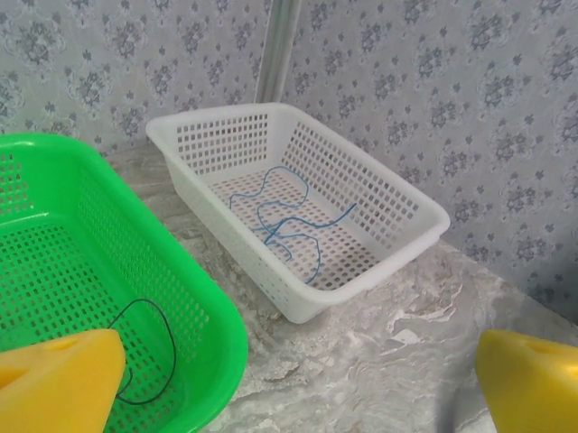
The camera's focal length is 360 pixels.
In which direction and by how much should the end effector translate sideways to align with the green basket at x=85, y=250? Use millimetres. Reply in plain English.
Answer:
The side offset from the fingertips to the green basket works out to 242 mm left.
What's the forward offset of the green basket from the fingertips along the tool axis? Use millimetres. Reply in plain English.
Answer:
The green basket lies ahead of the gripper tips, along the gripper axis, by 274 mm.
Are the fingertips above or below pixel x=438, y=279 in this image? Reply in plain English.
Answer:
The fingertips appear below pixel x=438, y=279 in the image.
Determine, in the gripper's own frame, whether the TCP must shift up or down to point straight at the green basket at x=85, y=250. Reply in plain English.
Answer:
For pointing at the green basket at x=85, y=250, the required vertical shift in the tool frame is down.
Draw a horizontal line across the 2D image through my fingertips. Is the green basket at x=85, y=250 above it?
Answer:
Yes.
